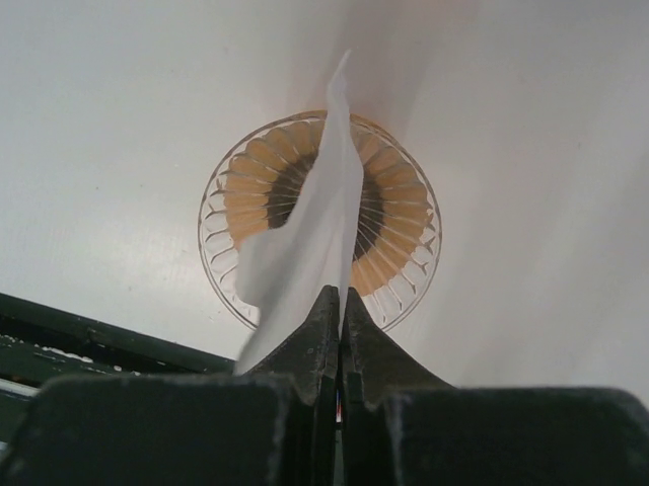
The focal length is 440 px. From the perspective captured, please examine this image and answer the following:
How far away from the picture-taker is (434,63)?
329 mm

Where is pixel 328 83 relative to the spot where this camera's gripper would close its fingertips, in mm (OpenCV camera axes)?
(-2, -140, 187)

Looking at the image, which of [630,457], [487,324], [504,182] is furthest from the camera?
[487,324]

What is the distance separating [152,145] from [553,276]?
35.6 cm

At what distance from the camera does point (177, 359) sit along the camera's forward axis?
1.357 feet

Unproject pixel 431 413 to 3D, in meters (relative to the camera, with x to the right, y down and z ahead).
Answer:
(0.008, 0.012, 0.031)

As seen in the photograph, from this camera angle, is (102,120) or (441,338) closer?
(102,120)

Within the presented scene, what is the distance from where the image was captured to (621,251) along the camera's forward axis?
1.194ft

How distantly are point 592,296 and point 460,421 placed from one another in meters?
0.417

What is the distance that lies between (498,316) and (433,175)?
143 mm

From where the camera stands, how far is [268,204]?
22.0cm

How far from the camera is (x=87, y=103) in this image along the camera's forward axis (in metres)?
0.350

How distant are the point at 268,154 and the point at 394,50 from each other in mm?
173

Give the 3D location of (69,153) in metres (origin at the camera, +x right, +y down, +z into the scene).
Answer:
(-0.206, -0.073, 0.362)

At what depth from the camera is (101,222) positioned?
378 millimetres

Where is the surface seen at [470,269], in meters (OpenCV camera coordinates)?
(0.127, 0.023, 0.375)

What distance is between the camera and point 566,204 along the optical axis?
355 millimetres

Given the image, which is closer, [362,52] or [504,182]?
[362,52]

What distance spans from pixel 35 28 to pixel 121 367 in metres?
0.289

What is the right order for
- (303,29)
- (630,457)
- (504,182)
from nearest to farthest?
(630,457), (303,29), (504,182)

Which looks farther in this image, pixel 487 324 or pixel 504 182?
pixel 487 324

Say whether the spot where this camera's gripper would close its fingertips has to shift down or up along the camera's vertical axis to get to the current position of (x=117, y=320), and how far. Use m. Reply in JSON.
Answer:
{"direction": "down", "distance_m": 0.054}

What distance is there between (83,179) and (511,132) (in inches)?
13.80

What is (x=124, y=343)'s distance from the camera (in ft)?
1.347

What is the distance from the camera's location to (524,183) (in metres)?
0.352

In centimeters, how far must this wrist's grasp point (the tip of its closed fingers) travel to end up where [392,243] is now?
8.1

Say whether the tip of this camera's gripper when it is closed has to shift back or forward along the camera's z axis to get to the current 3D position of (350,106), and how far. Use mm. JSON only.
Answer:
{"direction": "forward", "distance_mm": 190}
